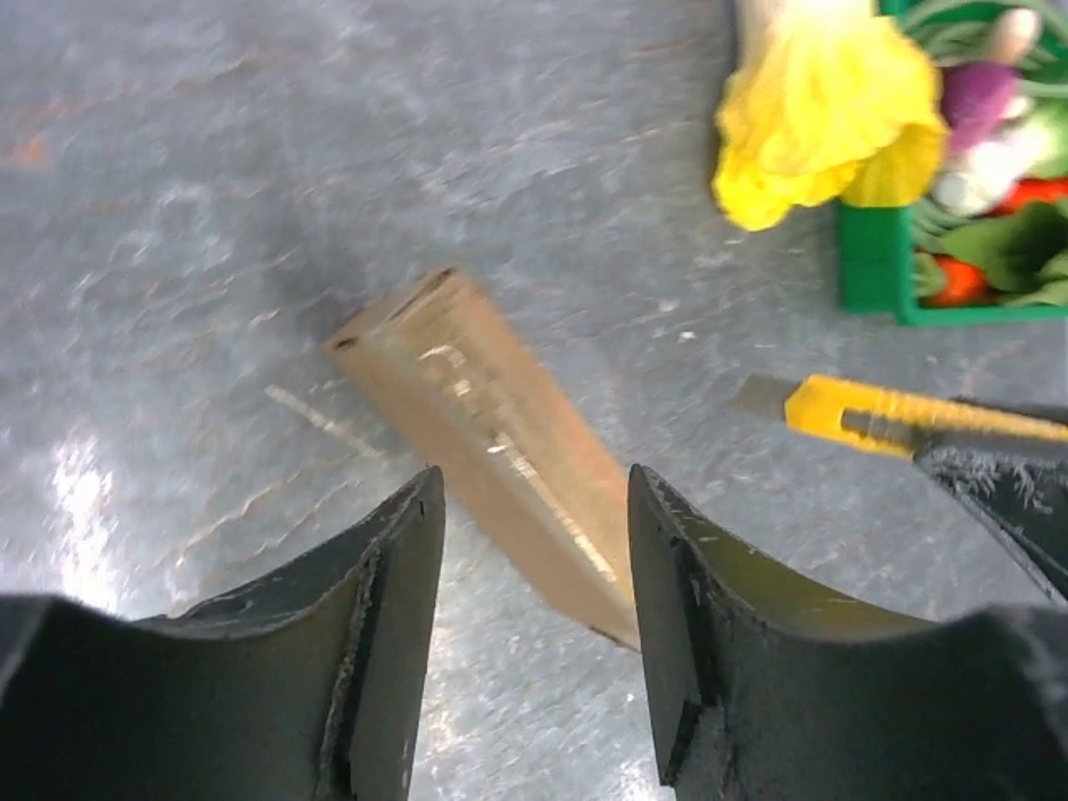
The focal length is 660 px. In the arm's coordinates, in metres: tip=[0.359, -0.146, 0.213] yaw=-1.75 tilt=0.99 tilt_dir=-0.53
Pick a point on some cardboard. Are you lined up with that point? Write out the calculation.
Cardboard: at (431, 351)
Where the gripper would land, going straight down: (354, 453)
Offset right in the picture ~ -0.002 m
Offset up in the picture ~ 0.037 m
Picture right, in the arm's axes = (cos(yaw), sin(yaw)) = (cos(-1.75), sin(-1.75)) = (-0.178, -0.984)
Picture up, in the arm's axes = (-sin(yaw), cos(yaw)) = (0.984, -0.178)
Move = offset right * picture right + offset up * picture up = -0.002 * (-0.178, -0.984) + 0.037 * (0.984, -0.178) = (0.037, -0.005) m
New position = tip + move = (0.359, -0.146) + (0.037, -0.005) = (0.396, -0.151) m
Length of the move = sqrt(0.037**2 + (-0.005)**2) = 0.037 m
Lined up (within 0.02 m)? 0.037 >= 0.02, so no
